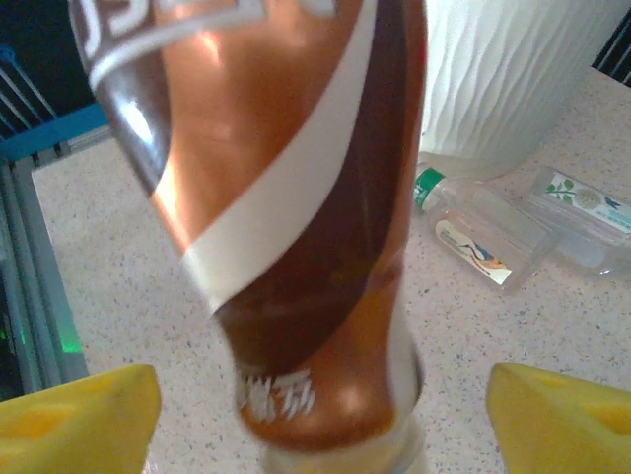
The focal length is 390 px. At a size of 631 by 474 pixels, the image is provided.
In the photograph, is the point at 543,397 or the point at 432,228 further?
the point at 432,228

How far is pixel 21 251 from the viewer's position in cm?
42.4

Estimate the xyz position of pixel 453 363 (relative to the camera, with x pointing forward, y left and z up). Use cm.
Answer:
(32.4, -11.5, -10.4)

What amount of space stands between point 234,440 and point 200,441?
2.7 cm

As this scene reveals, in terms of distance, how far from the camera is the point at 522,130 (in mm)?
366

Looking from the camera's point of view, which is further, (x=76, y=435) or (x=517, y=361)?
(x=517, y=361)

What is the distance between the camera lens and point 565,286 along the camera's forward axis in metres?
0.355

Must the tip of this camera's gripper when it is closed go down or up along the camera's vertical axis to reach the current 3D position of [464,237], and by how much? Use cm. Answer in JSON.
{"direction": "up", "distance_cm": 3.8}

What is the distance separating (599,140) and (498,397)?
48.6cm

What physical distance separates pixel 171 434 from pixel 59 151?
423 millimetres

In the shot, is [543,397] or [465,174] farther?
[465,174]

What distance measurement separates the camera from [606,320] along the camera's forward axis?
0.336 metres

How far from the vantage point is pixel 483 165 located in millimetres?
402

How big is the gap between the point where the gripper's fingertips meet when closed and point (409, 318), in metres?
0.270

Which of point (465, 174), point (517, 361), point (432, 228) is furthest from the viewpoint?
point (465, 174)

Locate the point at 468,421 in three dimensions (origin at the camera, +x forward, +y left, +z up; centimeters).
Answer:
(30.0, -11.9, -14.1)

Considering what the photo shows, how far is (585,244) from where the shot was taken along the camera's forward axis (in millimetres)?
334

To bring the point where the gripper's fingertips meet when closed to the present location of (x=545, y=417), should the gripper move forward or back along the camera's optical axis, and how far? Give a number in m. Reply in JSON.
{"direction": "back", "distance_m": 0.022}

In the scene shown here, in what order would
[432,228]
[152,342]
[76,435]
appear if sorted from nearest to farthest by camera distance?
[76,435] → [152,342] → [432,228]

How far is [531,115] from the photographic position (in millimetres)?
347

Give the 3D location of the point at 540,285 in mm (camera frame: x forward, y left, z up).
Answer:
(357, -209, -42)

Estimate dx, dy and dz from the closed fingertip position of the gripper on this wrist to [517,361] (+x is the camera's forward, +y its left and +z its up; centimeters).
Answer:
(22.9, -16.7, -6.7)

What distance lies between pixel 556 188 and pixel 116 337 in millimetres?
423

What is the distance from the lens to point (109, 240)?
0.413m

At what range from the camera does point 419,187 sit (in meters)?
0.373

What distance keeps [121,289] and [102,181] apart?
158 millimetres

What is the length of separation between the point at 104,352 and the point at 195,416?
0.356 ft
